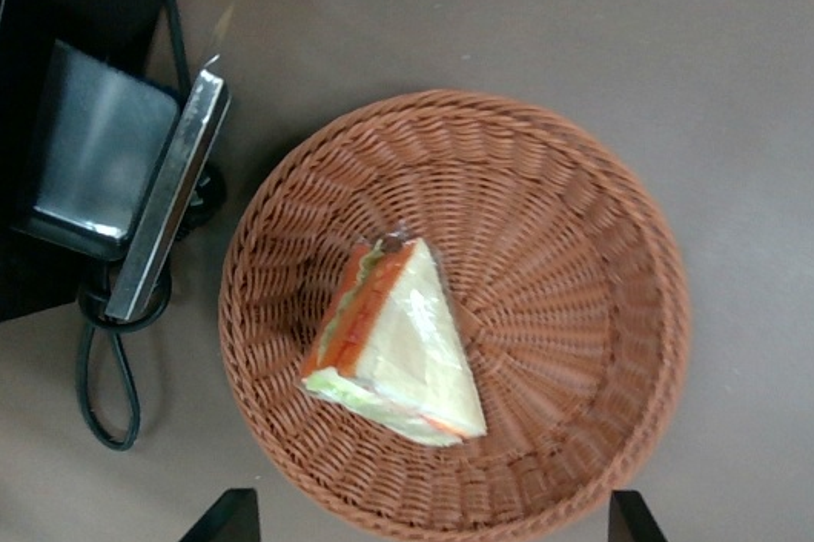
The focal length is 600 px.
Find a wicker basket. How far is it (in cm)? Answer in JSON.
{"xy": [556, 247], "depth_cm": 39.2}
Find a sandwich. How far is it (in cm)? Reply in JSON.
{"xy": [384, 358], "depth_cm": 31.0}
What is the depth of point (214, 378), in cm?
44.0
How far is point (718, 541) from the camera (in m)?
0.45
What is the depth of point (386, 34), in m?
0.38
